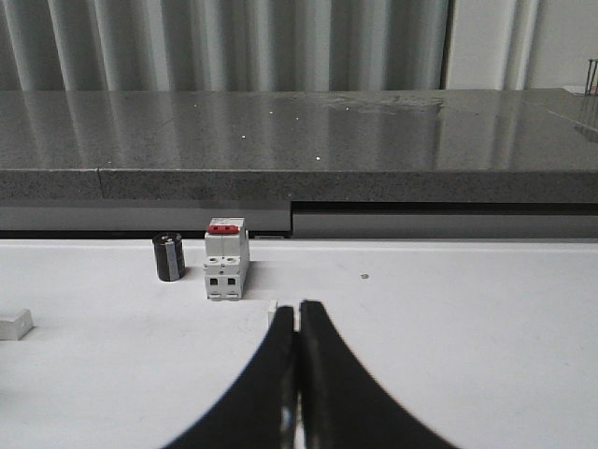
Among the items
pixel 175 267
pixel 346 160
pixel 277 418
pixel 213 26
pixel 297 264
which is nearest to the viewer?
pixel 277 418

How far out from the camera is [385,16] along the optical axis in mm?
999

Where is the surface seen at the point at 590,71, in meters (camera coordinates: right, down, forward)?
(0.653, -0.315, 1.029)

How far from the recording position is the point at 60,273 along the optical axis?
518 millimetres

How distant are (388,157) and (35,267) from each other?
0.44m

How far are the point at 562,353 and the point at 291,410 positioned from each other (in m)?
0.40

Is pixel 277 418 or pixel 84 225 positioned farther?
pixel 84 225

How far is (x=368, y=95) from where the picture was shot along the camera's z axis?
1.00m

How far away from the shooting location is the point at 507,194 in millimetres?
543

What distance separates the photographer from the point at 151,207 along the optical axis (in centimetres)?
57.8

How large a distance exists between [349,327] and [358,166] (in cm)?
21.4

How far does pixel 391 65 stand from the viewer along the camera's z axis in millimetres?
1063

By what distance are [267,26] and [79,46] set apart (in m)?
0.44

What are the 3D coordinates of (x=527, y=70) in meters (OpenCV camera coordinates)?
(0.531, -0.328, 1.065)

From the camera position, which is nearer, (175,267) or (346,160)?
(175,267)

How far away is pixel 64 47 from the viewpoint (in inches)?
41.38

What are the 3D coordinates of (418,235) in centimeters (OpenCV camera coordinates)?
(15.5, 2.7, 58.4)

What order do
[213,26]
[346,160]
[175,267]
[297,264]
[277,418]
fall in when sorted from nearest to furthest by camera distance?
[277,418]
[175,267]
[297,264]
[346,160]
[213,26]

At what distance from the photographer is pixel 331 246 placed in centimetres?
56.7

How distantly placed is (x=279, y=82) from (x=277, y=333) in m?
1.02

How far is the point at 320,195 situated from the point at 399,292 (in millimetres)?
152

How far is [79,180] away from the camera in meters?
0.56
